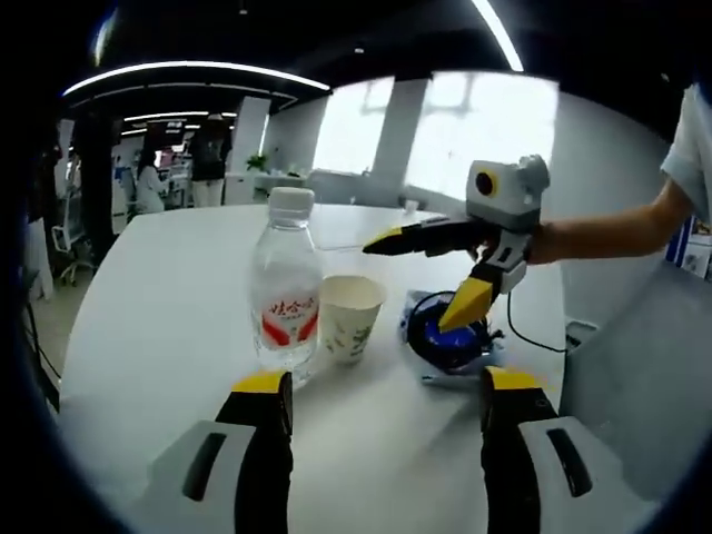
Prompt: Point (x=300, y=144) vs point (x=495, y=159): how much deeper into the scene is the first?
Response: 6.4 feet

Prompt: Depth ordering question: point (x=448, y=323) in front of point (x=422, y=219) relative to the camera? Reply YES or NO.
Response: YES

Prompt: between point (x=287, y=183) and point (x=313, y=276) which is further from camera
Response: point (x=287, y=183)

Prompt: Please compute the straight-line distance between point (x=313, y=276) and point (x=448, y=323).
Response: 0.3 feet

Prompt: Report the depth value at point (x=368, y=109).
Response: 10.1 feet

